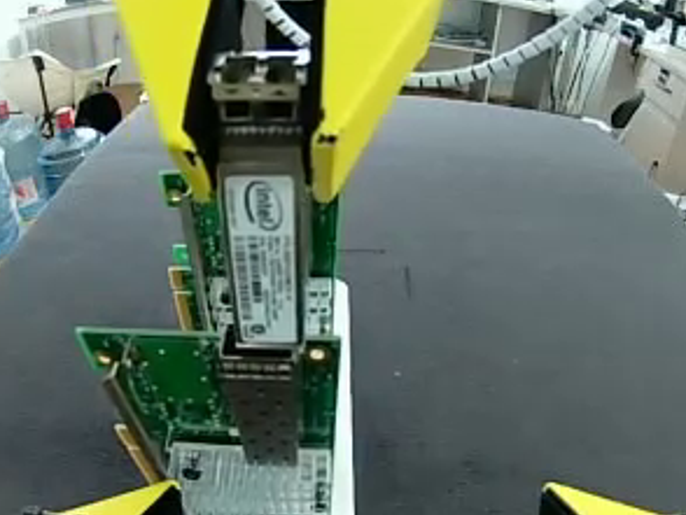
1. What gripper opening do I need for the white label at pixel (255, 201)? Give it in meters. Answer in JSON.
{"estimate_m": 0.013}
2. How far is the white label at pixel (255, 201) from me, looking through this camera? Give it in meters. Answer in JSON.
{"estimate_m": 0.084}
